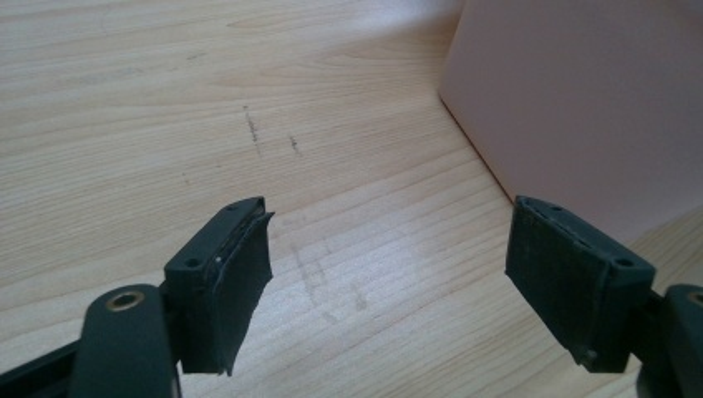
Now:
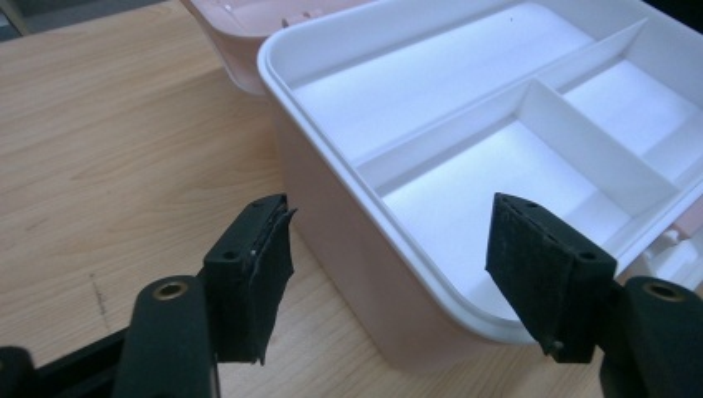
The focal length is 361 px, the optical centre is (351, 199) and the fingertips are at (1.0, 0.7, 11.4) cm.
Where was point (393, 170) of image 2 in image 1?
out of view
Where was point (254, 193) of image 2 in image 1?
[400, 70]
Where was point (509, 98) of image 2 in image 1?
out of view
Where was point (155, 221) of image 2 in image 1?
[304, 74]
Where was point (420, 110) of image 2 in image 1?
out of view
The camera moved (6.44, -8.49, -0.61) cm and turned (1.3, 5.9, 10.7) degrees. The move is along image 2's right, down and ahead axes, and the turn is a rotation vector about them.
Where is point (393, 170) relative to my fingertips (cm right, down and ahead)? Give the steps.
Same point in image 1: out of view, so can't triangulate
Depth by eye ≈ 16.2 cm
Right of the camera = (x - centre x) · depth / focal length = (393 - 351) · 16.2 / 361 = 1.9 cm
Down from the camera = (y - centre y) · depth / focal length = (170 - 199) · 16.2 / 361 = -1.3 cm
Offset = (right, down, depth) - fingertips = (1.9, -1.3, 16.2) - (1.0, 0.7, 11.4) = (0.9, -2.0, 4.8) cm
Would the fingertips close on that exact spot? no
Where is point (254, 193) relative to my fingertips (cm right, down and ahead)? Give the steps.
Same point in image 1: (400, 70)
Lens distortion: small
Corrected for the turn = (400, 70) rotated by (-1.3, -5.9, -10.7) degrees = (339, 76)
Shift in y = 76 - 193 = -117 px
Pixels from centre = 76 - 199 = -123 px
Depth = (focal length · move down - pixels from centre · move ahead) / shift = (361 · (-8.49) - (-123) · (-0.61)) / (-117) = (-3064.89 - 75.03) / (-117) = -3139.92 / (-117) = 26.8 cm
Right of the camera = (x - centre x) · depth / focal length = (254 - 351) · 26.8 / 361 = -7.2 cm
Down from the camera = (y - centre y) · depth / focal length = (193 - 199) · 26.8 / 361 = -0.4 cm
Offset = (right, down, depth) - fingertips = (-7.2, -0.4, 26.8) - (1.0, 0.7, 11.4) = (-8.2, -1.1, 15.4) cm
Would the fingertips close on that exact spot? no
